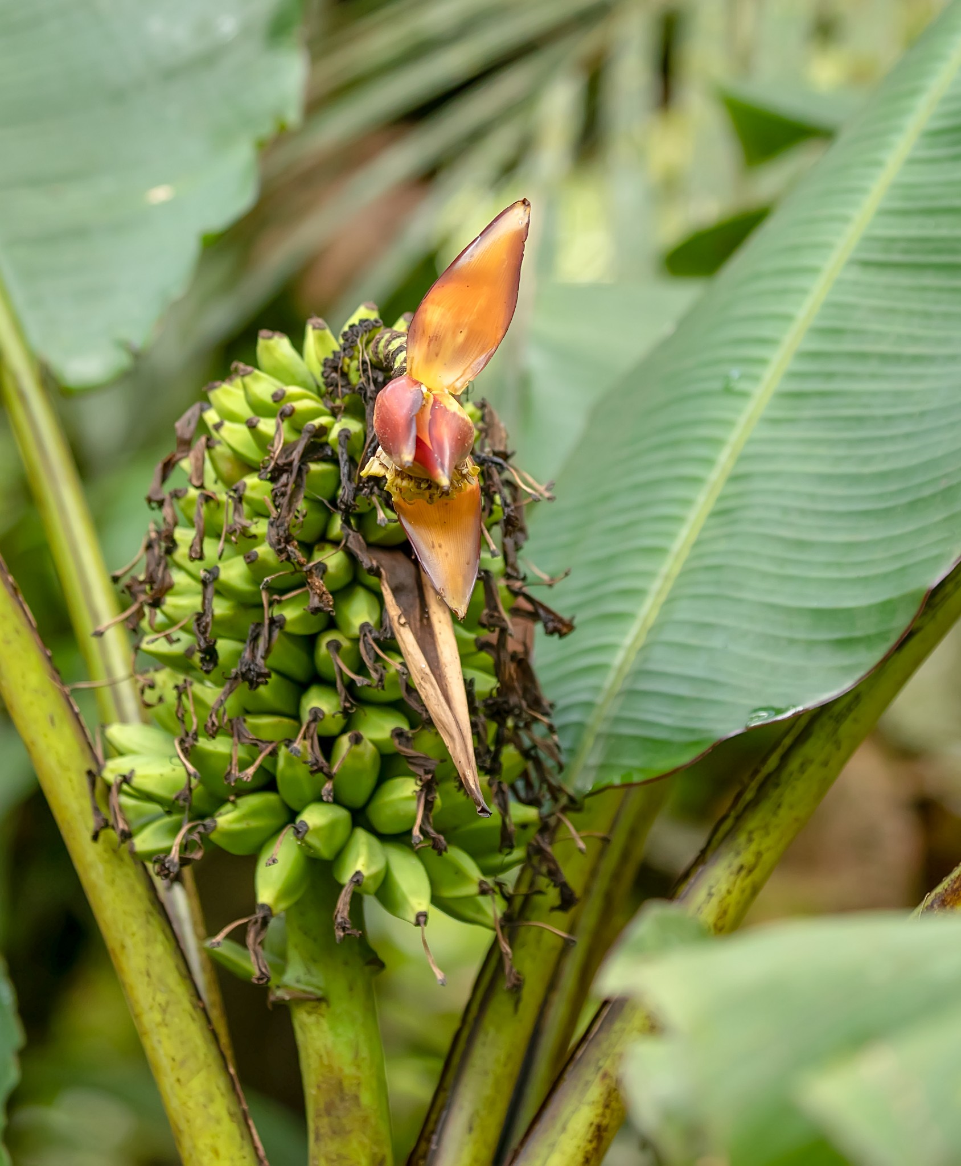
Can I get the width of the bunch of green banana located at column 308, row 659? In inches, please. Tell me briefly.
Roughly 8.7 in.
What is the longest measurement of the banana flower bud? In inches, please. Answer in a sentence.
It comes to about 7.3 in.
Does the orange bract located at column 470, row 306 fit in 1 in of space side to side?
No.
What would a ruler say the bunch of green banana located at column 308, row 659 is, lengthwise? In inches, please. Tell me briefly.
Somewhere around 12.4 in.
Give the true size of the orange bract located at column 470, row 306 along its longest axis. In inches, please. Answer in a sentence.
I'd say 3.9 in.
